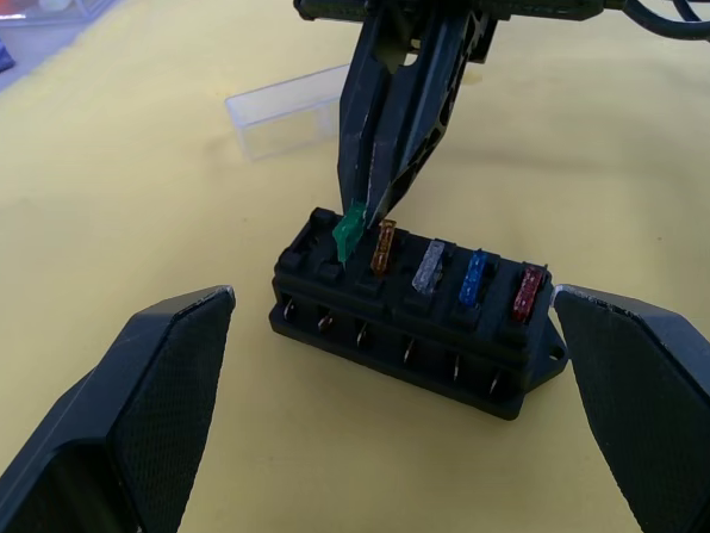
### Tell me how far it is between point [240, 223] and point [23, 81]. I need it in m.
0.287

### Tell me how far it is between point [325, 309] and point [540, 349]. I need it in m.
0.075

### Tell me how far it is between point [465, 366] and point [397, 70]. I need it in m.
0.100

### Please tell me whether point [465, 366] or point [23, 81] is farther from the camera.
point [23, 81]

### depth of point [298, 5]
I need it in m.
0.188

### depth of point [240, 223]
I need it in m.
0.225

